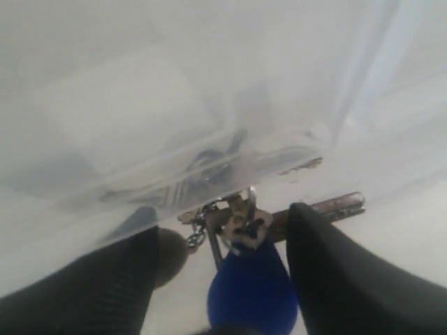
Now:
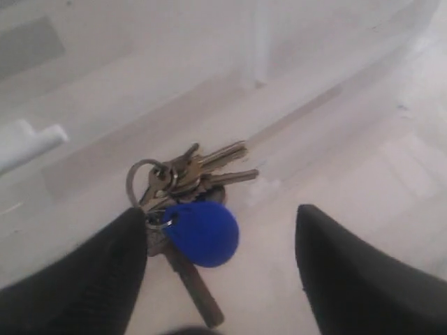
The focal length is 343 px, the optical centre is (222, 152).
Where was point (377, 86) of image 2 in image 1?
out of view
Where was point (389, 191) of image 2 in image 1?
out of view
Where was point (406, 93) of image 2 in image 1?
out of view
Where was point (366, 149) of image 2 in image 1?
out of view
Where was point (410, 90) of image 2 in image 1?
out of view
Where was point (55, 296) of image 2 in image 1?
on the gripper
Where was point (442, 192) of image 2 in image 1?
out of view
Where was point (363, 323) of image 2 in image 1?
on the gripper
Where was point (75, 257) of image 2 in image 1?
on the gripper
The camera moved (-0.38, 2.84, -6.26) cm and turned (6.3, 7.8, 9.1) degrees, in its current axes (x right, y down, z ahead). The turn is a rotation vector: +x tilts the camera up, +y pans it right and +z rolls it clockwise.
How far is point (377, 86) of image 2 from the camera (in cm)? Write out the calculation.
Match in image 1: out of view, so can't triangulate
Depth by eye ≈ 29.9 cm
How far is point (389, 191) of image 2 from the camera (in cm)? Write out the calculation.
Match in image 1: out of view, so can't triangulate
Depth by eye ≈ 24.9 cm
